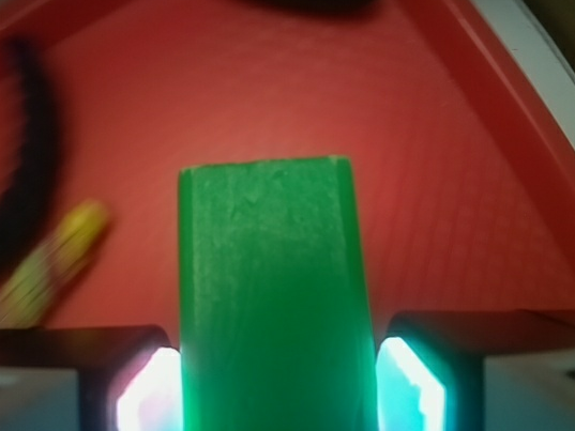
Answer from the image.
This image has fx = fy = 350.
In this image, the depth of the point at <564, 268> is roughly 15 centimeters.
The depth of the point at <10, 186> is 14 centimeters.
The camera depth at the point at <202, 132> is 15 centimeters.
